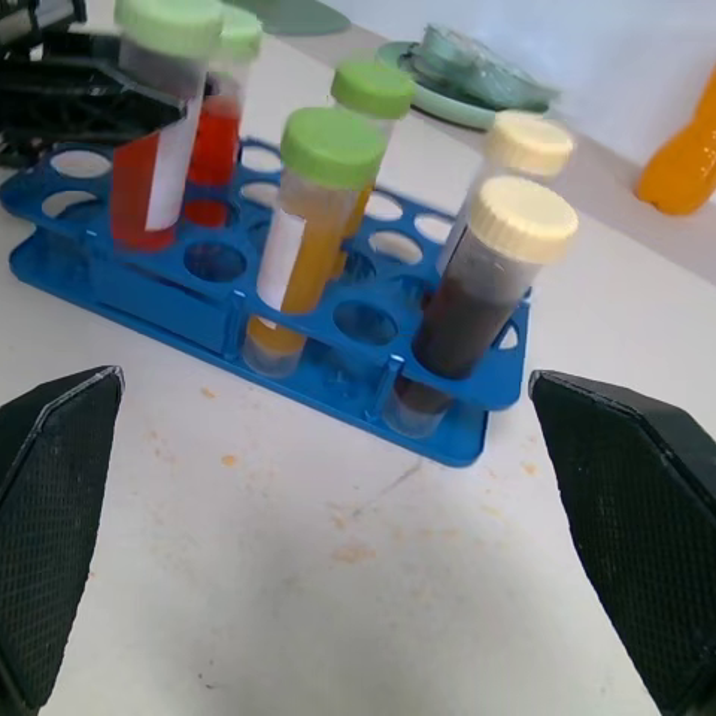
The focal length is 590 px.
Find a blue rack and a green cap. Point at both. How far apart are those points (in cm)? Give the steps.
Blue rack: at (188, 294), depth ≈ 25.5 cm
Green cap: at (331, 148), depth ≈ 19.6 cm
Offset in the image plane ≈ 7.0 cm
Depth offset = 25.5 − 19.6 = 5.9 cm
Straight-line distance = √(offset in the image plane² + depth offset²) = √(7.0² + 5.9²) = 9.2 cm
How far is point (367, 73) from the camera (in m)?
0.25
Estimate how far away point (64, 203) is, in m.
0.28
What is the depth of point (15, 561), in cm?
6.3
